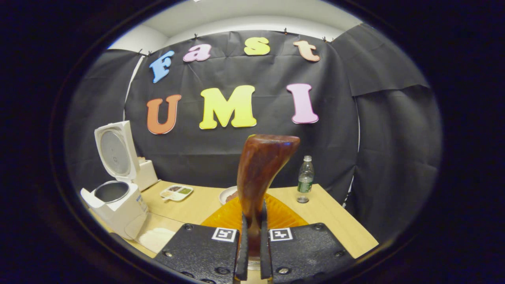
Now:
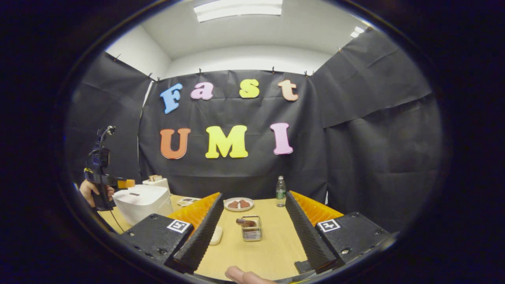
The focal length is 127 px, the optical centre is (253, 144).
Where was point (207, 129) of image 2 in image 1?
[202, 93]
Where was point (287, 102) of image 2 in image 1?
[306, 62]
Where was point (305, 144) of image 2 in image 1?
[332, 113]
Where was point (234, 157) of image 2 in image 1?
[238, 126]
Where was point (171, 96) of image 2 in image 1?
[160, 65]
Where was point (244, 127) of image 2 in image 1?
[251, 88]
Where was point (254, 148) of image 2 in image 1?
[265, 114]
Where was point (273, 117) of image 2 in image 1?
[290, 77]
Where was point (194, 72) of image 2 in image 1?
[188, 38]
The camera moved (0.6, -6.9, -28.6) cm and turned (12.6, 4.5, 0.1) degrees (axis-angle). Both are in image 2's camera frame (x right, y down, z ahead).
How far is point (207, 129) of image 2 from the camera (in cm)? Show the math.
Match in image 1: (202, 93)
Lens distortion: too large to triangulate
Depth ≈ 102.3 cm
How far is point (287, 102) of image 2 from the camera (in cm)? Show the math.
Match in image 1: (306, 62)
Lens distortion: too large to triangulate
Depth ≈ 111.7 cm
